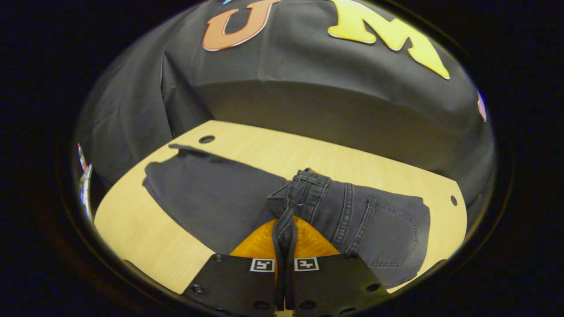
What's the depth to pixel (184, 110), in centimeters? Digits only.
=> 48.6
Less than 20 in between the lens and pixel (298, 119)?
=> yes
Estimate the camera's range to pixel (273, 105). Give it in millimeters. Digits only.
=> 381
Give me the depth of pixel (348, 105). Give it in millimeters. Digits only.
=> 308
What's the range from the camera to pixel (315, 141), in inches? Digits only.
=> 16.3
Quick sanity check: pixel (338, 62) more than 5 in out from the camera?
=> yes
